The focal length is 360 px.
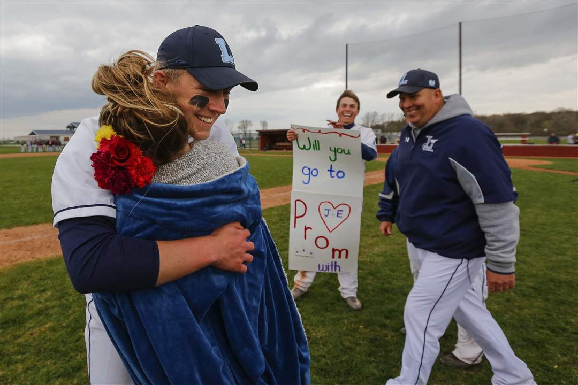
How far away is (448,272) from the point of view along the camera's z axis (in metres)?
2.29

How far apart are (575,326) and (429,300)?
2.26 meters

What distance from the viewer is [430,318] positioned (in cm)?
231

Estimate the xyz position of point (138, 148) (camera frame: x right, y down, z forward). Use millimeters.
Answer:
(-431, -126, 1027)

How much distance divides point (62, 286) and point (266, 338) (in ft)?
13.3

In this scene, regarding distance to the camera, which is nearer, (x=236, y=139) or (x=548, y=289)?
(x=236, y=139)

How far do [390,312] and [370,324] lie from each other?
13.7 inches

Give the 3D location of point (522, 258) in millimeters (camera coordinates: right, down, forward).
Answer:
(3473, 983, 5340)

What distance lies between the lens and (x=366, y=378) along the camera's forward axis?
2.75 metres

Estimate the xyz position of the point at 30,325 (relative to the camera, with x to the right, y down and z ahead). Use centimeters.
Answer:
(-247, 127, 343)

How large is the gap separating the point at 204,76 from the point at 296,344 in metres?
1.04

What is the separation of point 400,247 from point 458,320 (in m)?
3.52

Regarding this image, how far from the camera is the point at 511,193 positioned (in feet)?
6.96

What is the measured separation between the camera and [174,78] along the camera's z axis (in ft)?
4.06

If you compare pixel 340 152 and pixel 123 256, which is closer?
pixel 123 256

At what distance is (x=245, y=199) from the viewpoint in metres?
1.16

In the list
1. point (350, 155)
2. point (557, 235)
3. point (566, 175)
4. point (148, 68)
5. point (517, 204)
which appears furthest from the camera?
point (566, 175)

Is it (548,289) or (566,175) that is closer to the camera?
(548,289)

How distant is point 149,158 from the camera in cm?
104

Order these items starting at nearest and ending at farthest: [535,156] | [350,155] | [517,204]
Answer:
[350,155] → [517,204] → [535,156]

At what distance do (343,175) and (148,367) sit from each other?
3.06 meters

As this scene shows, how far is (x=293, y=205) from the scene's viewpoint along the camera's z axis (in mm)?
3910

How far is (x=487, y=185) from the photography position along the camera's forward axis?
209cm
